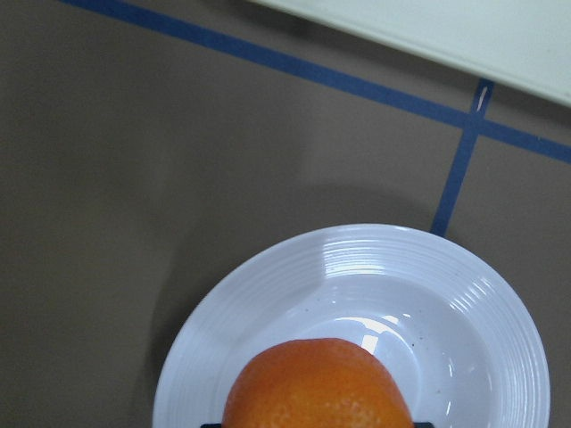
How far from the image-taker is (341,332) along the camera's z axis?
0.24 m

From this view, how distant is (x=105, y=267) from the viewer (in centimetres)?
24.3

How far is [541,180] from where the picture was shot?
262mm

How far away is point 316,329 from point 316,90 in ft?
0.46

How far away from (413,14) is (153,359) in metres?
0.26

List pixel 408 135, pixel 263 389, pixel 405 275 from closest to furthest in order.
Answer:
pixel 263 389, pixel 405 275, pixel 408 135

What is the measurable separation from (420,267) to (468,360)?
0.225ft

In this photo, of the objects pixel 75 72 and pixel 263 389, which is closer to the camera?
pixel 263 389

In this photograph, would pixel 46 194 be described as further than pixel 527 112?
No

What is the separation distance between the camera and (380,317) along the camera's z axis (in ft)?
0.80

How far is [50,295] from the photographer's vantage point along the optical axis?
24.2cm

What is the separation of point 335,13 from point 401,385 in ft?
0.74

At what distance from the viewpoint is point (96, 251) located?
0.24 metres

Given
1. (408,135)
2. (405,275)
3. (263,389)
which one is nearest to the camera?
(263,389)

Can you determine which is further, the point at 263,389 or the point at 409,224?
the point at 409,224

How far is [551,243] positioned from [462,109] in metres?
0.11

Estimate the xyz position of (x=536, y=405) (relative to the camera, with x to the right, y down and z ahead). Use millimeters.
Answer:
(144, 109, 237)

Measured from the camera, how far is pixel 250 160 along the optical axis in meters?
0.24

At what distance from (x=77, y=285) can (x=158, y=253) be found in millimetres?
51

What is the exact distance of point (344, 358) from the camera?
0.500 ft

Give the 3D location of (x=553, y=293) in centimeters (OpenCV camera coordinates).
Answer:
(17.6, 5.1, 27.1)

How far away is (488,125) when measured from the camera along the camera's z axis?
25.4 centimetres

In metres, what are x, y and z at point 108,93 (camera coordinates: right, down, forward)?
(-0.100, -0.069, 0.233)
